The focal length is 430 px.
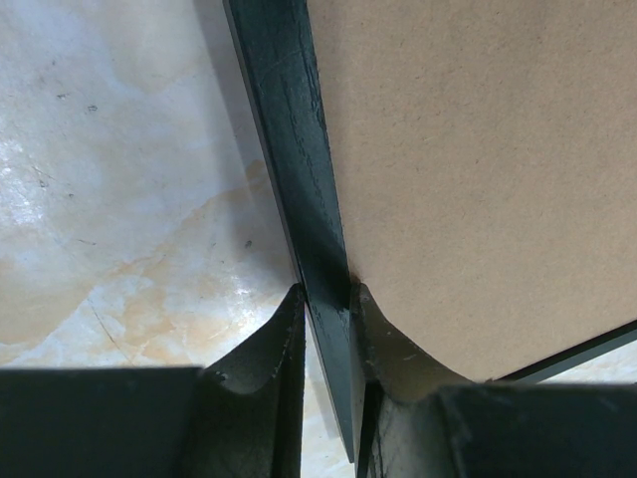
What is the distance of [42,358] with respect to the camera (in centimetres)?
13.7

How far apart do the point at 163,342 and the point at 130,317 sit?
17 millimetres

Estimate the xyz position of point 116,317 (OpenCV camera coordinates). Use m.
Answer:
(-0.063, 0.025, 0.136)

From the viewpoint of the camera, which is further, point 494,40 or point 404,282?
point 404,282

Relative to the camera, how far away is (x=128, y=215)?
4.59 inches

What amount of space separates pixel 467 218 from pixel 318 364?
0.089 m

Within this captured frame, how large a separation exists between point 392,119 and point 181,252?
72 millimetres

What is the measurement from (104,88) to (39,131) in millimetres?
18

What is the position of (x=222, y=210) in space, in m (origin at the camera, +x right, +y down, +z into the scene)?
(-0.028, -0.008, 0.125)

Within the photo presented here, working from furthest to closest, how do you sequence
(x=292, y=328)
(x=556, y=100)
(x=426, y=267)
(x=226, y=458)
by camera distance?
(x=426, y=267) > (x=556, y=100) > (x=292, y=328) > (x=226, y=458)

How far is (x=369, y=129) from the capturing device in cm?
11.8

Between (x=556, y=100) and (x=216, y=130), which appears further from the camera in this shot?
(x=556, y=100)

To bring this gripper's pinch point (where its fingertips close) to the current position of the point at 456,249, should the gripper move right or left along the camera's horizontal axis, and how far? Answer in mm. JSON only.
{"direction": "right", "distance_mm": 48}

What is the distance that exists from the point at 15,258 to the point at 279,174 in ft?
0.239

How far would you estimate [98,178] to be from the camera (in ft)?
0.354

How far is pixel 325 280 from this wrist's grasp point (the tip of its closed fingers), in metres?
0.009

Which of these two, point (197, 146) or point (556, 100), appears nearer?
point (197, 146)

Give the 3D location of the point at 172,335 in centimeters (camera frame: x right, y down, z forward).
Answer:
(-5.0, 3.3, 14.8)

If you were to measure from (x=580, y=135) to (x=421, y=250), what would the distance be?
66 millimetres

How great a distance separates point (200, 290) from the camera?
14.0 centimetres

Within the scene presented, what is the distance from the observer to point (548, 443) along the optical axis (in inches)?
1.18

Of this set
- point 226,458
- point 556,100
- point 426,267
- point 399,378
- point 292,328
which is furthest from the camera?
point 426,267

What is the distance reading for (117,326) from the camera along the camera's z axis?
13.8 cm

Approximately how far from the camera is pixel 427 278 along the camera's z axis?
164 millimetres

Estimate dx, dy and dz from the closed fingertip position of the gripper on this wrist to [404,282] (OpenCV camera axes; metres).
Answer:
(0.029, -0.003, 0.012)

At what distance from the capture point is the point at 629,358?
0.305 metres

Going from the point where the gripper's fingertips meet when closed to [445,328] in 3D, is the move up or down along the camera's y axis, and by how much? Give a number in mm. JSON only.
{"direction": "down", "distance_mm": 20}
